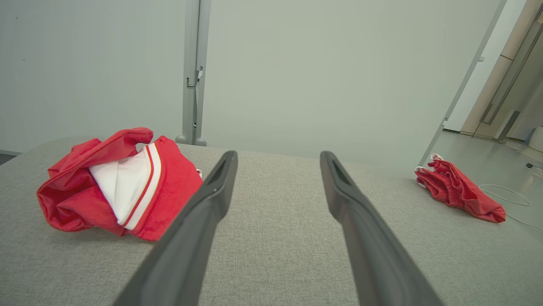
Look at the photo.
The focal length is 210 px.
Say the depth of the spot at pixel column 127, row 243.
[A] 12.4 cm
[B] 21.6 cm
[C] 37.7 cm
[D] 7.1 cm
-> [B] 21.6 cm
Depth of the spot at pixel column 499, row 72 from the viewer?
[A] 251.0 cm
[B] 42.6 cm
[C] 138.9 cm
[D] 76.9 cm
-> [A] 251.0 cm
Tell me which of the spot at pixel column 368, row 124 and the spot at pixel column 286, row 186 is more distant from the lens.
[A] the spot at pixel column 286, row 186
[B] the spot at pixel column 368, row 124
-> [B] the spot at pixel column 368, row 124
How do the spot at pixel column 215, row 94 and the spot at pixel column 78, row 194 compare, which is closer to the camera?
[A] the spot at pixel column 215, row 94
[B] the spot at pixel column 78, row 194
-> [B] the spot at pixel column 78, row 194
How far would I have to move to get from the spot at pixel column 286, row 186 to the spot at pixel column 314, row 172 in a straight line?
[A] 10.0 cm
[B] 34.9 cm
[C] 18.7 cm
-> [A] 10.0 cm
